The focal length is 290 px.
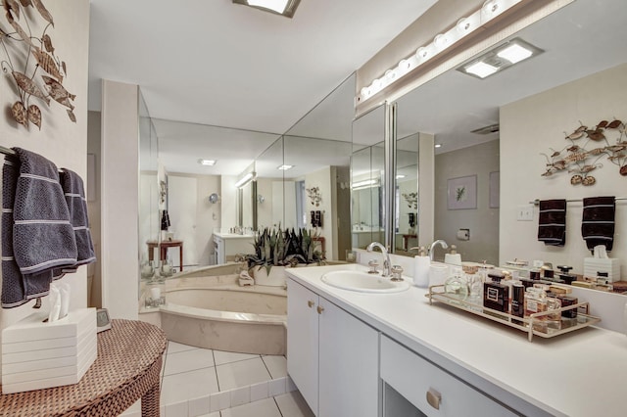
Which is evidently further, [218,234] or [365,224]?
[218,234]

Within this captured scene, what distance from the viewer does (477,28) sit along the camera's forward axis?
1.27 m

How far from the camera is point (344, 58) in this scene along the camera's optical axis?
1.97 m

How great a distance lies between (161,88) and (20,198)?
2.05m

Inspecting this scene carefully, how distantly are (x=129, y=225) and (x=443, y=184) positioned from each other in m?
2.33

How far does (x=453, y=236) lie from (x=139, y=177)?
242 cm

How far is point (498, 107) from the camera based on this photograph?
4.08ft

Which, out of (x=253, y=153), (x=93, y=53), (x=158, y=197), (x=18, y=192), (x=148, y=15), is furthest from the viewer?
(x=253, y=153)

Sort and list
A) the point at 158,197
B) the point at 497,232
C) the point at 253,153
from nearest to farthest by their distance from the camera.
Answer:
the point at 497,232 → the point at 158,197 → the point at 253,153

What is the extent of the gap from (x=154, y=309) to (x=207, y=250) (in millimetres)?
1920

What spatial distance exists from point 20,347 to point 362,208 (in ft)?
6.45

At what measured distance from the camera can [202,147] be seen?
12.6ft

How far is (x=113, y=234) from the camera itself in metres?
2.27

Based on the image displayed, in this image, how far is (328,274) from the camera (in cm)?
173

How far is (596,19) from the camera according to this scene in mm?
940

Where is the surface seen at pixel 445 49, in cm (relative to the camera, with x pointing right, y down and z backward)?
(66, -80, -144)

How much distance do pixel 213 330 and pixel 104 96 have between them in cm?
211

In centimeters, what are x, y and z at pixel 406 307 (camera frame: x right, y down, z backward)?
(36, 39, -112)

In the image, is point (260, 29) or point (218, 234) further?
point (218, 234)

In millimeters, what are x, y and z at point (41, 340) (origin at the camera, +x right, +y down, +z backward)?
(-693, 336, -728)

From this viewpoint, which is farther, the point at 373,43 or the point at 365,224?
the point at 365,224

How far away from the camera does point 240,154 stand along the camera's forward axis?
4250 mm

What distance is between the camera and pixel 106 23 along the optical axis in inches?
64.0
